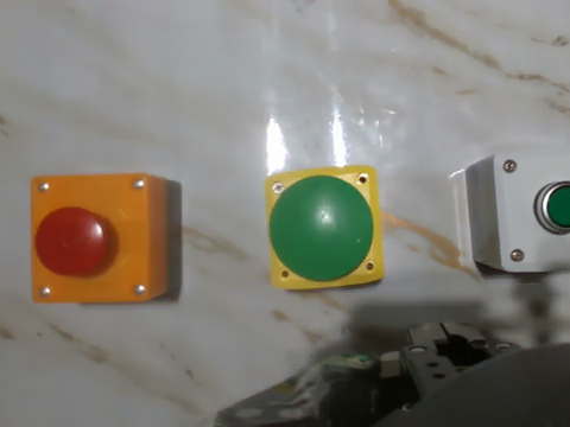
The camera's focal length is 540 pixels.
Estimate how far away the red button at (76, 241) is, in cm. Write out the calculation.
Physical size ≈ 3.9 cm
Opposite edges: (35, 241), (107, 241)
Size in the image = 107 - 35 = 72 px
Depth = focal length * physical size / size in the image = 540 * 3.9 / 72 = 29.2 cm
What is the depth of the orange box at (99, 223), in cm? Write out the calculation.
Physical size ≈ 7.7 cm
Opposite edges: (99, 174), (99, 301)
Size in the image = 301 - 174 = 127 px
Depth = focal length * physical size / size in the image = 540 * 7.7 / 127 = 32.7 cm
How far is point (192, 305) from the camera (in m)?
0.393
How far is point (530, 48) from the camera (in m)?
0.394
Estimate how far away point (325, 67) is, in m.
0.394
